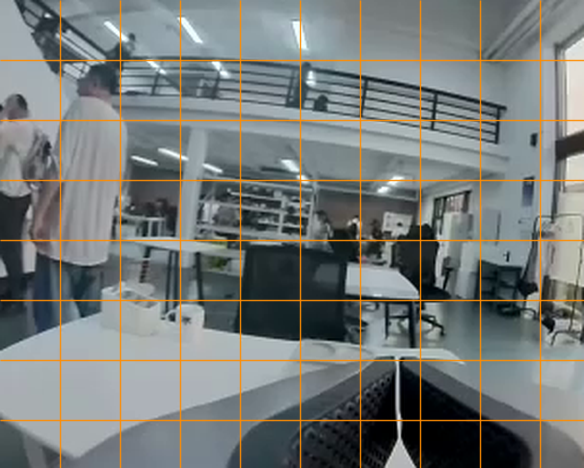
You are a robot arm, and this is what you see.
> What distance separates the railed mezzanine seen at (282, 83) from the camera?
4.98 metres
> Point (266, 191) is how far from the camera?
5.82 metres
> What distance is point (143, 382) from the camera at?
0.63 metres
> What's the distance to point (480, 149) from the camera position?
3.99 metres
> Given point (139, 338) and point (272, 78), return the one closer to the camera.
Point (139, 338)
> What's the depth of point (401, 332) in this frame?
2.89 metres
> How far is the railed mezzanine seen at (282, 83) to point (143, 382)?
5.27 metres
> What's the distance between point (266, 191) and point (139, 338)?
5.10 metres
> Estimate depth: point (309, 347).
0.70 metres
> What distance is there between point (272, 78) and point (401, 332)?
4.66 metres
